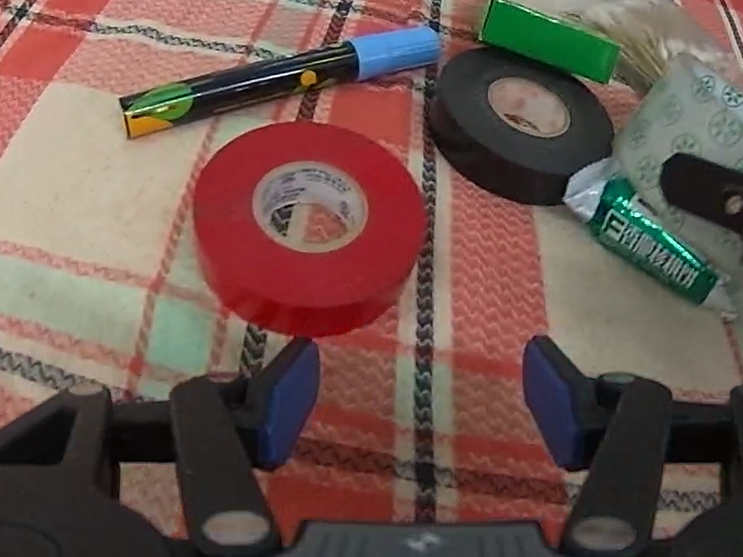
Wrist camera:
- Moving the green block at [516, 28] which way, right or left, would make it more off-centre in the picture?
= right
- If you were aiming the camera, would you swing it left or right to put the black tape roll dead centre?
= right
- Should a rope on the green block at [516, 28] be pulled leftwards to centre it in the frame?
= yes
